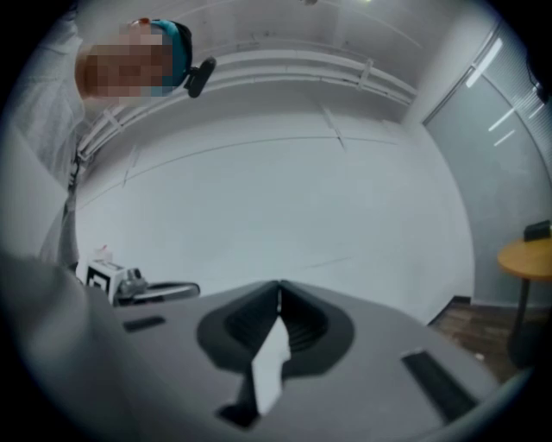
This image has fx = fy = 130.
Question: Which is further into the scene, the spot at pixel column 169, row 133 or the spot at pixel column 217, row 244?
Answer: The spot at pixel column 169, row 133.

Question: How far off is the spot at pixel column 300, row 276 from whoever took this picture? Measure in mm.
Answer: Around 801 millimeters.

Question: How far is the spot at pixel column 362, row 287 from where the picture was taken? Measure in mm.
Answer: Around 779 millimeters.

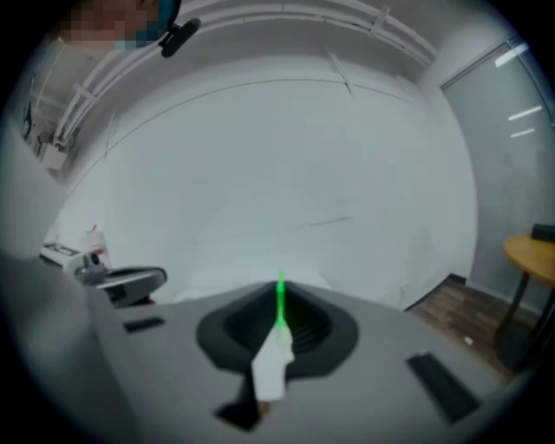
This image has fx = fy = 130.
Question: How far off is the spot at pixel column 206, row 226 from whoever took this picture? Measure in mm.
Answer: Around 732 millimeters.

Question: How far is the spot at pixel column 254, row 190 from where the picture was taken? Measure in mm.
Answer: Around 738 millimeters.

